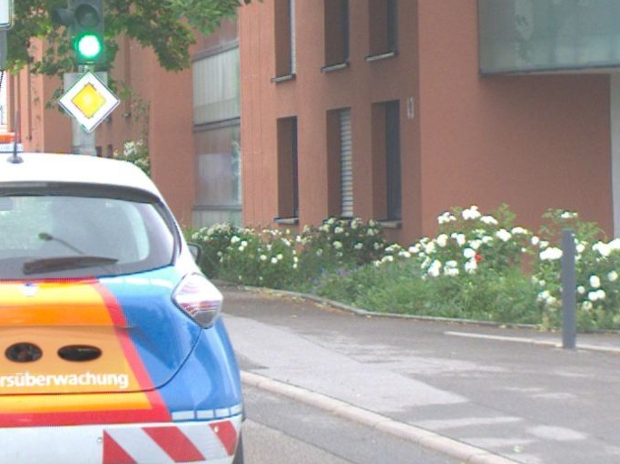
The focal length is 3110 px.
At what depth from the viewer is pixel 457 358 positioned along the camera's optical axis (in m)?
21.9

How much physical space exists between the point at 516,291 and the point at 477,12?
9.77 meters

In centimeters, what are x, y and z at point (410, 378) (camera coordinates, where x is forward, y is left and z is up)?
(2013, -65, -94)

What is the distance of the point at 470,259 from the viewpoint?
29749 millimetres

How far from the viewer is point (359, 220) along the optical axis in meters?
37.8

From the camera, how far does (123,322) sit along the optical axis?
1123 cm

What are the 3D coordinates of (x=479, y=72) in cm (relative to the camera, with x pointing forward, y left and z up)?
(3653, -199, 187)

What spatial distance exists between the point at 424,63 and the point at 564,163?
2266mm

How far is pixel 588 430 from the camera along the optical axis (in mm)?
16704

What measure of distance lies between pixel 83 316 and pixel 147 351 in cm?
27

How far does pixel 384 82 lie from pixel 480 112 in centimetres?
385

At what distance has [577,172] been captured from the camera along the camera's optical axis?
3677 cm

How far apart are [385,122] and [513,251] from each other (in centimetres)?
1092

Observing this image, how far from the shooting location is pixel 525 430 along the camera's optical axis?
16.7 metres

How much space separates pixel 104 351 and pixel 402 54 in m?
28.0

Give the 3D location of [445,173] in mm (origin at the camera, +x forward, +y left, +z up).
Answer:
(36726, -1587, 680)

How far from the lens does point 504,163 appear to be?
3661 cm

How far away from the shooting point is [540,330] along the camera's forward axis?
2577cm
